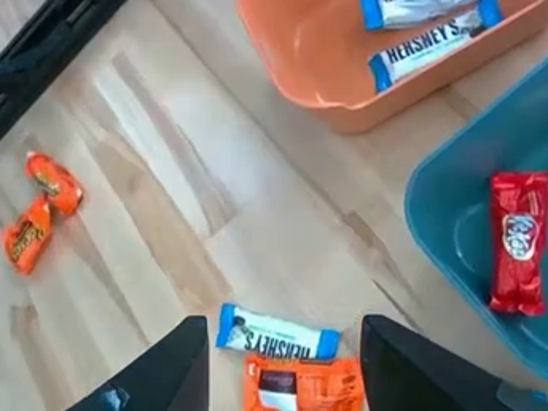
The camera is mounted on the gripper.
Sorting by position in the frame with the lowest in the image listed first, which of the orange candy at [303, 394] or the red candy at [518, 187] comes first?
the orange candy

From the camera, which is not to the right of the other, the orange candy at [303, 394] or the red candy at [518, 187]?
the orange candy

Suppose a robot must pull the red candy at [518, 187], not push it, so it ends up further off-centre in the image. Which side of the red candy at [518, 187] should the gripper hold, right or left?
right

